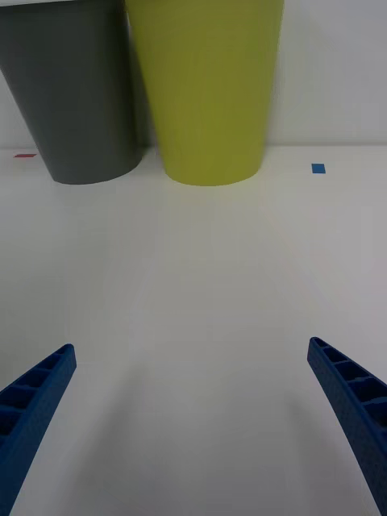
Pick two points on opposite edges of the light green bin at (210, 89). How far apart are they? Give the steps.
Actual span ≈ 16.5 cm
Edge pixels: (146, 93), (272, 93)
Span in the image = 272 − 146 = 126 px
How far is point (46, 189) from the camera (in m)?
0.54
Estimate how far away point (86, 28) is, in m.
0.39
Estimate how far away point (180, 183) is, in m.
0.49
